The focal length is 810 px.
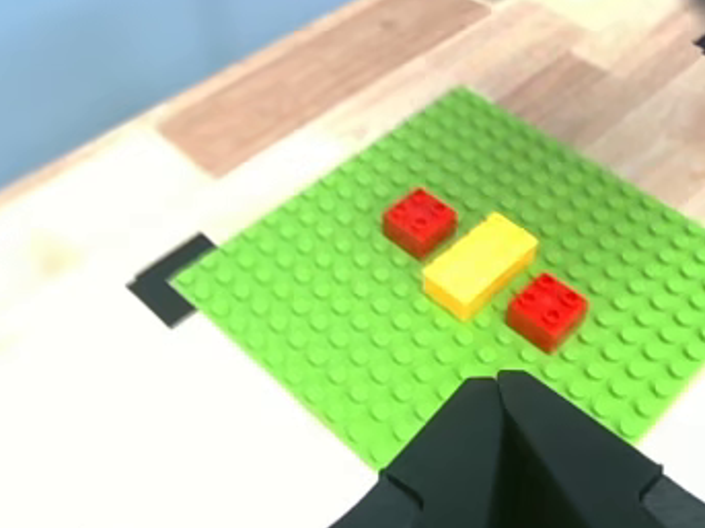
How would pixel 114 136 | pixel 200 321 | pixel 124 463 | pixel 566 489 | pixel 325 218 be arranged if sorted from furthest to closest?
1. pixel 114 136
2. pixel 325 218
3. pixel 200 321
4. pixel 124 463
5. pixel 566 489

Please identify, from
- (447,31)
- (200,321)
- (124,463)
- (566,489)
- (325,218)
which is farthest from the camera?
(447,31)

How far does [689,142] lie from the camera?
536mm

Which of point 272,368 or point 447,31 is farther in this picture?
point 447,31

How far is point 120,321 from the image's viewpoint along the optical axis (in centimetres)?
45.9

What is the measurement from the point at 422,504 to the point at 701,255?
1.459 ft

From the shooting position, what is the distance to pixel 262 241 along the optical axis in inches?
19.28

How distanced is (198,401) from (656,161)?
33.0cm

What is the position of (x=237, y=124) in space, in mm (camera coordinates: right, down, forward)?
(-79, -97, 569)

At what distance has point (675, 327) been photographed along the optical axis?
17.01 inches

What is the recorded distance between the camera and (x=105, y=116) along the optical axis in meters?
1.187

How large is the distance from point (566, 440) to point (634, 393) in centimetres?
35.1

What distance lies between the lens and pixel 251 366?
0.434 meters

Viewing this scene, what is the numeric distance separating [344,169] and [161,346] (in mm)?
166

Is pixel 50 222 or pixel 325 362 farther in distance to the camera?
pixel 50 222

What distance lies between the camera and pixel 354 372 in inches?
16.82

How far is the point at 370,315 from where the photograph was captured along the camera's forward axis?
452 mm

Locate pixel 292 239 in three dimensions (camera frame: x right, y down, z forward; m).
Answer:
(-0.035, -0.015, 0.492)

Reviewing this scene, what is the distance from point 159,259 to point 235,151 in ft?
0.339

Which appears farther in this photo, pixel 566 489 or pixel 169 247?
pixel 169 247

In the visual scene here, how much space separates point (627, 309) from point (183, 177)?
0.291 metres

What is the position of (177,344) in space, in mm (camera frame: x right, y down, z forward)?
(-94, 43, 447)

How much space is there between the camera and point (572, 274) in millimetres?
459
